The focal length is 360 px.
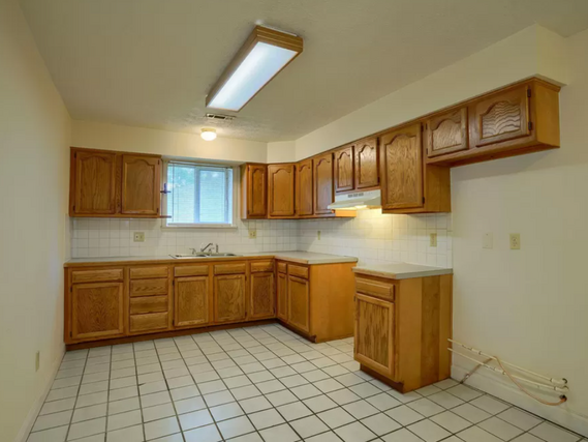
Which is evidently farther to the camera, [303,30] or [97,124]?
[97,124]

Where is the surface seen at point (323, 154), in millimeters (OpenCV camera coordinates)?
(353, -774, 4230)

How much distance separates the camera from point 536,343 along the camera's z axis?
2.34 meters

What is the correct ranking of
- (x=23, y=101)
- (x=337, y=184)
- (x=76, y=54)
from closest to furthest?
(x=23, y=101) → (x=76, y=54) → (x=337, y=184)

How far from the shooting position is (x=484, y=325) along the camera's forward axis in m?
2.67

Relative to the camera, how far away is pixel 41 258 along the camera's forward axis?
2.61 meters

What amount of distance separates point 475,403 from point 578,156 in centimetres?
175

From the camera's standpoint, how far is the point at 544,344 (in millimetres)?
2303

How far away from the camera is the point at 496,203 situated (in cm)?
260

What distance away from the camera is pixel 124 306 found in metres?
3.88

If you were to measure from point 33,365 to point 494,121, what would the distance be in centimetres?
335

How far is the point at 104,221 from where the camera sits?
4.30m

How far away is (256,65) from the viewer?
97.5 inches

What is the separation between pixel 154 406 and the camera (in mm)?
2509

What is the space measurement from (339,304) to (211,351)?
4.62 feet

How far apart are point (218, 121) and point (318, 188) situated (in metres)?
1.37

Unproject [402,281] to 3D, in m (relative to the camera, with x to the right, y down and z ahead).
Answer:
(0.82, 0.45, 2.70)

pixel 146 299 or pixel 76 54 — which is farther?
pixel 146 299

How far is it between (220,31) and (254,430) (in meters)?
2.41

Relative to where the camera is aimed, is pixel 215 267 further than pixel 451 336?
Yes

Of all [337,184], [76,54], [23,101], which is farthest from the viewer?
[337,184]

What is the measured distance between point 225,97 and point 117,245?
2.40m

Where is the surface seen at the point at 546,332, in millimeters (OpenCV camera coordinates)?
(1632, 722, 2293)
